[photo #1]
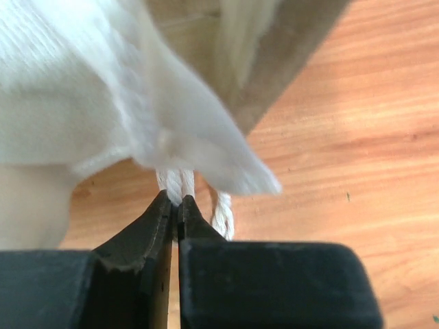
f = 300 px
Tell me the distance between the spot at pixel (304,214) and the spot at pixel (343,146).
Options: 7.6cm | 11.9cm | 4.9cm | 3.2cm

4.9cm

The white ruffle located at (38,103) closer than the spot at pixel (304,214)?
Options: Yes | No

Yes

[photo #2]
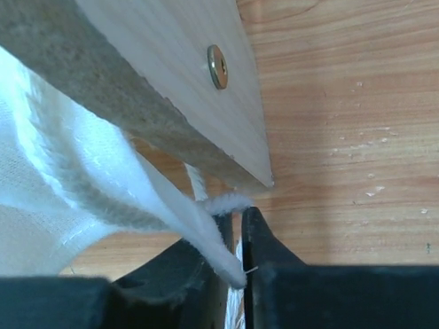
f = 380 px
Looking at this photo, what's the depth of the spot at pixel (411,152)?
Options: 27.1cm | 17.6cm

17.6cm

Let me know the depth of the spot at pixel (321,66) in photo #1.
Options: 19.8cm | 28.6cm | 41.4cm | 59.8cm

19.8cm

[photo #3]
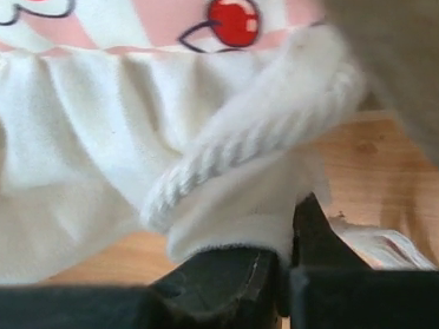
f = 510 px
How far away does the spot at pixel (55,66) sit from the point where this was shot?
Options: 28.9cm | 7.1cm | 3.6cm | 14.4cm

14.4cm

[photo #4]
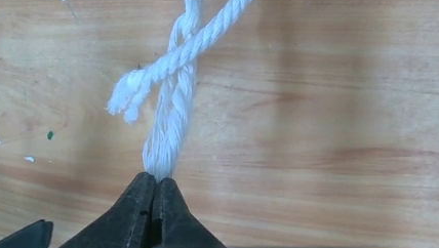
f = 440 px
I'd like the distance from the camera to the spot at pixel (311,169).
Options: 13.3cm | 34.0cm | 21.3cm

21.3cm

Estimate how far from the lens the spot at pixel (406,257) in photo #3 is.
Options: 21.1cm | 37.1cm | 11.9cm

21.1cm

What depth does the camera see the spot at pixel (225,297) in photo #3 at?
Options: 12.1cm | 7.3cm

7.3cm

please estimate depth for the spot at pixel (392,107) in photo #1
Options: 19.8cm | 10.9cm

19.8cm

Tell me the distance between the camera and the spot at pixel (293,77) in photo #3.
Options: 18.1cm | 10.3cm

10.3cm

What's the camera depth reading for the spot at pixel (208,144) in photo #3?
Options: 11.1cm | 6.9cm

11.1cm

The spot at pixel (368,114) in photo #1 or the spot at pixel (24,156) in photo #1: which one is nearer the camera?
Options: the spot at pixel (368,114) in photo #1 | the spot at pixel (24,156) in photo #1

the spot at pixel (24,156) in photo #1

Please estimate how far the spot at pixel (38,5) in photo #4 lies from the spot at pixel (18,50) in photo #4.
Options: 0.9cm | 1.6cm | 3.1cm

3.1cm

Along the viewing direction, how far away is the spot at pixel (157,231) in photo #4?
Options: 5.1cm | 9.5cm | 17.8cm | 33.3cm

9.5cm

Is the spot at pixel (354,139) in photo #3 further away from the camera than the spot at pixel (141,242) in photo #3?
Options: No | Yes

No

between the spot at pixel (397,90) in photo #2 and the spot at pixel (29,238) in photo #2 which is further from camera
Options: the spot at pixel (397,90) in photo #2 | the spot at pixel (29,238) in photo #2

the spot at pixel (397,90) in photo #2

